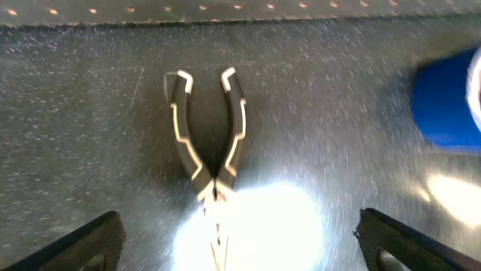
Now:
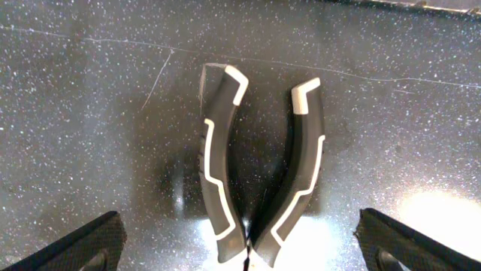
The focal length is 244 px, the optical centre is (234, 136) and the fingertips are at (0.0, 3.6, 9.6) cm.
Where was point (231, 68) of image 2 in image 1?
[180, 71]
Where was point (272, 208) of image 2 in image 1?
[224, 153]
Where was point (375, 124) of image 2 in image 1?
[278, 91]
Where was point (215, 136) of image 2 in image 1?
[178, 113]
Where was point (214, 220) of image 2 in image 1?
[188, 166]
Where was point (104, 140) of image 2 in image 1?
[108, 133]
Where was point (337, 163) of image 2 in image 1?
[262, 120]
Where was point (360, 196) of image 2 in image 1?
[281, 139]
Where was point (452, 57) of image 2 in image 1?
[313, 44]
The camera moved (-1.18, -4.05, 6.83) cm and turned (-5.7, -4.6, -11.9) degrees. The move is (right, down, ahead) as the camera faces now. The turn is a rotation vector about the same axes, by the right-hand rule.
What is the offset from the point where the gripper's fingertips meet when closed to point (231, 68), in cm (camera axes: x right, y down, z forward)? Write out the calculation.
In image 1: (180, 71)
Lens distortion: small
Corrected for the turn = (180, 71) rotated by (5.7, 4.6, 11.9) degrees = (216, 37)
Parallax in y = 37 - 68 = -31 px
Pixels from centre = 37 - 136 = -99 px
Depth = (focal length * move down - pixels from centre * move ahead) / parallax = (244 * (-4.05) - (-99) * 6.83) / (-31) = (-988.2 - (-676.17)) / (-31) = -312.03 / (-31) = 10.1 cm
Right of the camera = (x - centre x) * depth / focal length = (231 - 234) * 10.1 / 244 = -0.1 cm
Down from the camera = (y - centre y) * depth / focal length = (68 - 136) * 10.1 / 244 = -2.8 cm
Offset = (right, down, depth) - fingertips = (-0.1, -2.8, 10.1) - (0.0, 3.6, 9.6) = (-0.1, -6.4, 0.5) cm
Between the fingers? no
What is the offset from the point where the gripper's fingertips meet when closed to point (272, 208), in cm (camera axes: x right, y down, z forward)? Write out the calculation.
In image 1: (224, 153)
Lens distortion: small
Corrected for the turn = (224, 153) rotated by (5.7, 4.6, 11.9) degrees = (243, 128)
Parallax in y = 128 - 208 = -80 px
Pixels from centre = 128 - 136 = -8 px
Depth = (focal length * move down - pixels from centre * move ahead) / parallax = (244 * (-4.05) - (-8) * 6.83) / (-80) = (-988.2 - (-54.64)) / (-80) = -933.56 / (-80) = 11.7 cm
Right of the camera = (x - centre x) * depth / focal length = (272 - 234) * 11.7 / 244 = 1.8 cm
Down from the camera = (y - centre y) * depth / focal length = (208 - 136) * 11.7 / 244 = 3.5 cm
Offset = (right, down, depth) - fingertips = (1.8, 3.5, 11.7) - (0.0, 3.6, 9.6) = (1.8, -0.1, 2.1) cm
Between the fingers? no
